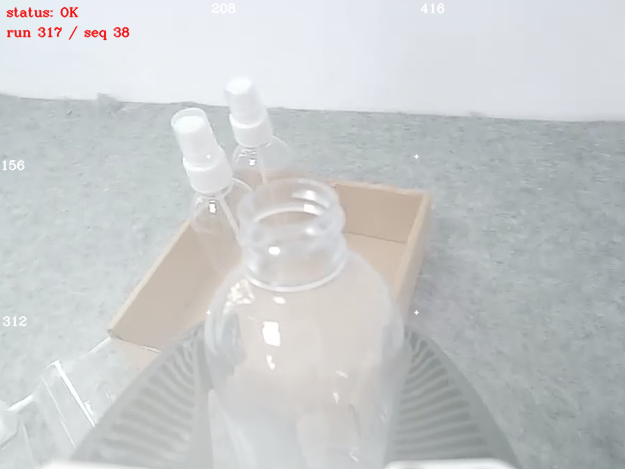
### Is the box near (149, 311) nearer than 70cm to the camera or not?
yes

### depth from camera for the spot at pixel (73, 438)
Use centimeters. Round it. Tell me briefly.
Roughly 29cm.

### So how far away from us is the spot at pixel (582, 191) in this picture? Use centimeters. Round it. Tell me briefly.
Roughly 37cm.

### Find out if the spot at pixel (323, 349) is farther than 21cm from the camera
no

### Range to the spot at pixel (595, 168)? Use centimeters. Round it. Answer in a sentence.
It's about 38cm away.

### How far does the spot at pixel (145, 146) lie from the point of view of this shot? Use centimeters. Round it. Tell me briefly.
49cm or so.

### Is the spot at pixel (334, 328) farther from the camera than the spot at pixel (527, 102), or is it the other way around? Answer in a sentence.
I think the spot at pixel (527, 102).

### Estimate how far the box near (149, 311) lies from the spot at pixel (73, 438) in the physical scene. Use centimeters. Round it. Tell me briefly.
Just about 8cm.

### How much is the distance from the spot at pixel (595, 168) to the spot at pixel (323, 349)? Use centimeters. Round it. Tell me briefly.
Roughly 37cm.

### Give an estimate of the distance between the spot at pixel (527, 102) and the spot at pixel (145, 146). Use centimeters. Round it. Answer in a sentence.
It's about 37cm.

